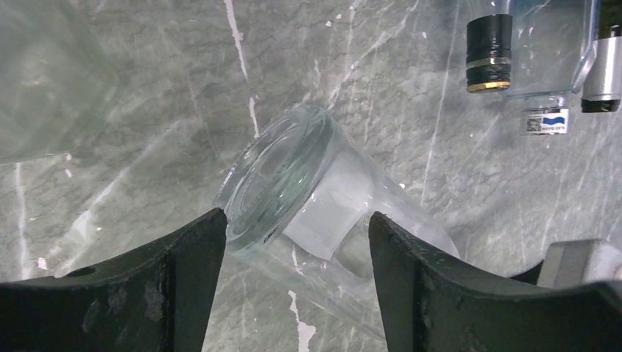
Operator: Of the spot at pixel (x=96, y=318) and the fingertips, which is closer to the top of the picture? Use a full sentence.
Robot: The fingertips are nearer the top of the picture than the spot at pixel (x=96, y=318).
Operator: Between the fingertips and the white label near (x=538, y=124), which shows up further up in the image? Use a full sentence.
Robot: The white label near (x=538, y=124) is further up in the image.
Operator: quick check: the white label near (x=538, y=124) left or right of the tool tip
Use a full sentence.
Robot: Relative to the end effector, the white label near (x=538, y=124) falls on the right.
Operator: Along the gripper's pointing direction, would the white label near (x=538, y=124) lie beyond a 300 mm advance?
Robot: No.
